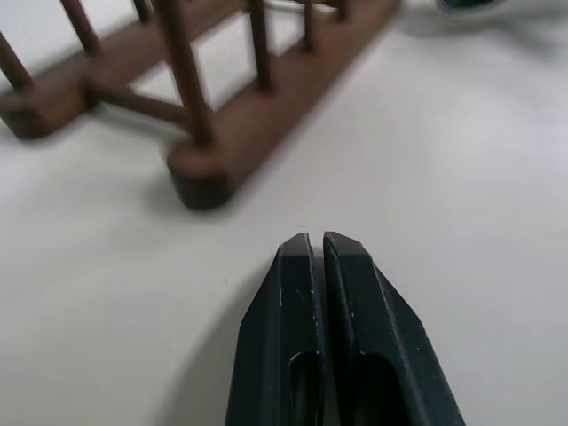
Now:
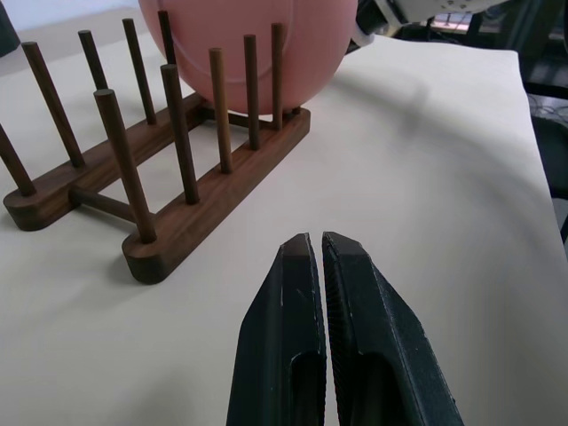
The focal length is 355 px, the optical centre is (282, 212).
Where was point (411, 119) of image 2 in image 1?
out of view
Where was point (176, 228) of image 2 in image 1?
[244, 132]
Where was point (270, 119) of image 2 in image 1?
out of view
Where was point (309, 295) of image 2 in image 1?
on the gripper
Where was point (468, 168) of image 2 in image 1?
out of view
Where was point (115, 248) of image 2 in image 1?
[157, 165]
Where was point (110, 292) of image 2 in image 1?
[154, 227]
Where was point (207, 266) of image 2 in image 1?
[292, 190]
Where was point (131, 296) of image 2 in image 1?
[186, 234]
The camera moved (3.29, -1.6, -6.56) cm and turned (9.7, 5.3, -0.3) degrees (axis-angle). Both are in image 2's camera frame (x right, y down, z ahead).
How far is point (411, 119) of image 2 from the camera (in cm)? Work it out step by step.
In image 1: out of view, so can't triangulate
Depth by eye ≈ 35.1 cm
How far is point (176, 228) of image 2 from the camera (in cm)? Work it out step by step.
In image 1: (244, 132)
Lens distortion: small
Without the rotation = (244, 132) rotated by (-9.7, -5.3, 0.3) degrees = (212, 192)
Parallax in x = 212 − 176 = 36 px
Pixels from centre = 212 − 282 = -70 px
Depth = (focal length × move right − pixels from centre × move ahead) / parallax = (355 × 3.29 − (-70) × (-6.56)) / 36 = (1167.95 − 459.2) / 36 = 708.75 / 36 = 19.7 cm
